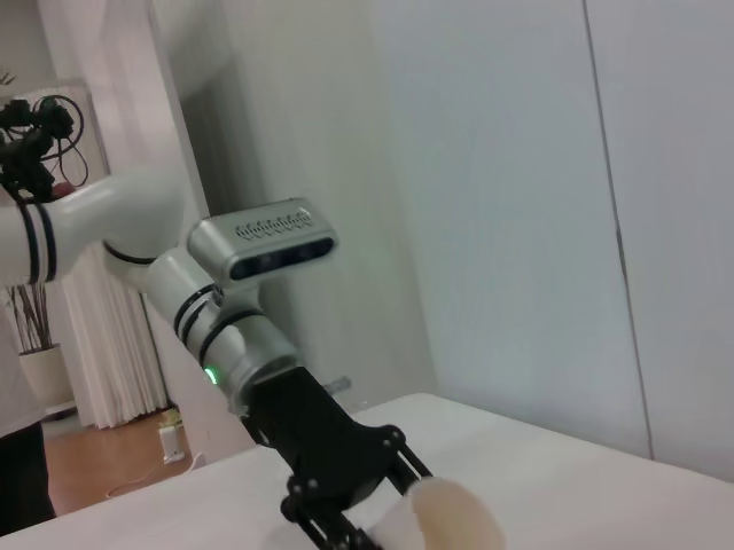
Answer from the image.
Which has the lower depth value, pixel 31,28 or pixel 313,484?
Pixel 313,484 is nearer.
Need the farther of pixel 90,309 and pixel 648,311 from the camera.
I'd go with pixel 90,309.
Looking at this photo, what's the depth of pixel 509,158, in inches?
The depth is 31.5 inches.
